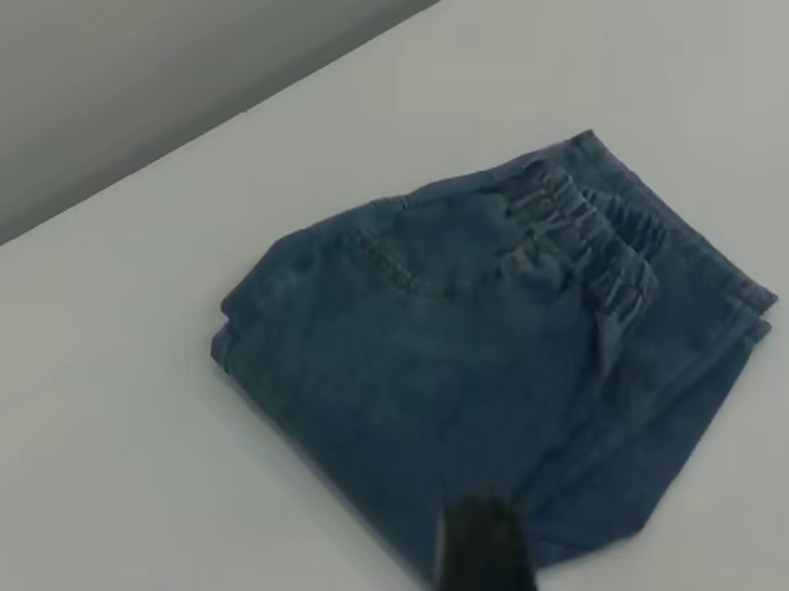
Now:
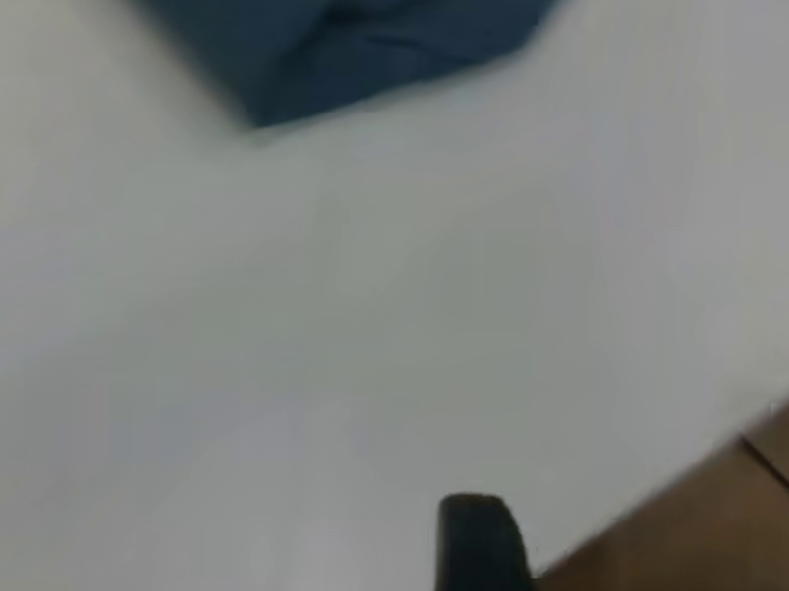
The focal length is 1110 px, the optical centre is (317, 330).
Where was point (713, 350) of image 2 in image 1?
out of view
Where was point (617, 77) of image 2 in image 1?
[715, 555]
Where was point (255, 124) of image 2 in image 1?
out of view
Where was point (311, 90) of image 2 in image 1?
hidden
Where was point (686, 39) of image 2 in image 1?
[766, 521]
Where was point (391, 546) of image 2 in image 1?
out of view
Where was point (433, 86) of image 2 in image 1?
[574, 569]
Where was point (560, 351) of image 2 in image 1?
out of view
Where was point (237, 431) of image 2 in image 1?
out of view
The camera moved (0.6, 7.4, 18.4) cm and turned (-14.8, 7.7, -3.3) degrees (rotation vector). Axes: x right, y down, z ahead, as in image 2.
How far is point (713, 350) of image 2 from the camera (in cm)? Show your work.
Match in image 1: out of view, so can't triangulate
Depth ≈ 43.1 cm
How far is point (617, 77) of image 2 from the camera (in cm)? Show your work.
Match in image 1: (715, 555)
Lens distortion: small
Corrected for the turn = (715, 555) rotated by (14.8, -7.7, 3.3) degrees = (542, 279)
Parallax in y = 279 - 77 = 202 px
Pixels from centre = 279 - 330 = -51 px
Depth = (focal length × move down - pixels from centre × move ahead) / parallax = (1110 × 7.4 - (-51) × 18.4) / 202 = (8214 - (-938.4)) / 202 = 9152.4 / 202 = 45.3 cm
